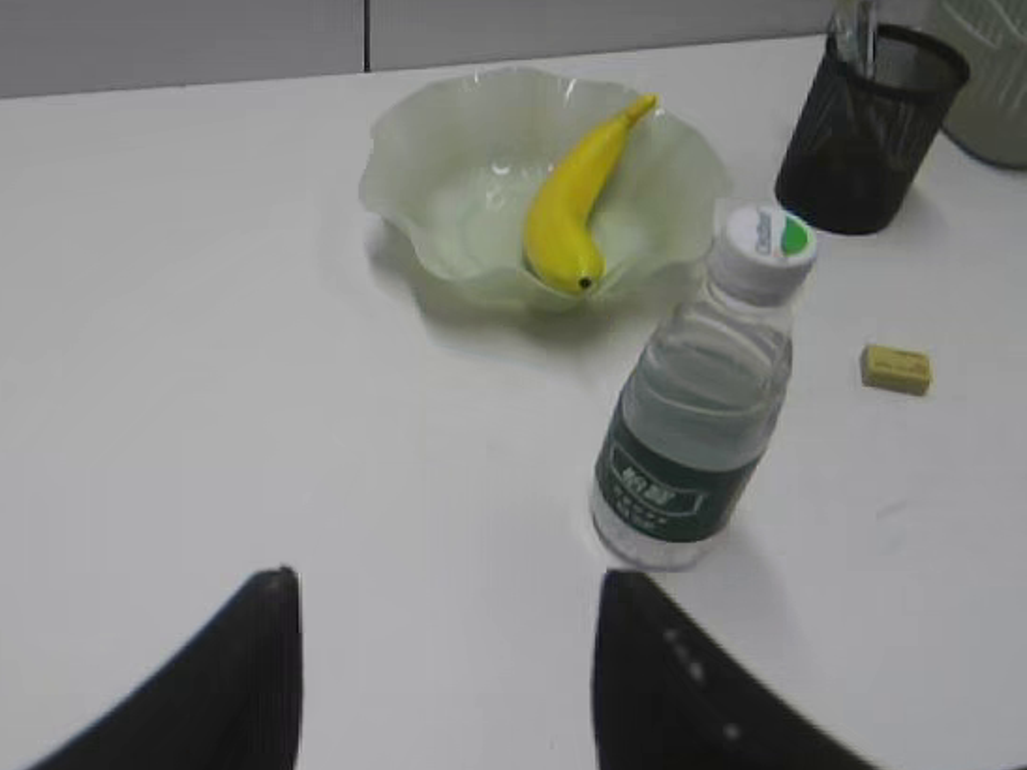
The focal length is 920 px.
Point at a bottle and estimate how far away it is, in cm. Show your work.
Location: (703, 395)
Endpoints: (644, 353), (774, 421)
Size in the image = sqrt((774 - 644)^2 + (421 - 353)^2) = 147 px
Physical size ≈ 5.3 cm
Depth = focal length * physical size / size in the image = 920 * 5.3 / 147 = 33.2 cm
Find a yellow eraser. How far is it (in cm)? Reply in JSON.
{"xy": [887, 367], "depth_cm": 49.4}
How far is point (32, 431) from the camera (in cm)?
45.1
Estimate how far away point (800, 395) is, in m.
0.49
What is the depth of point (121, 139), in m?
0.63
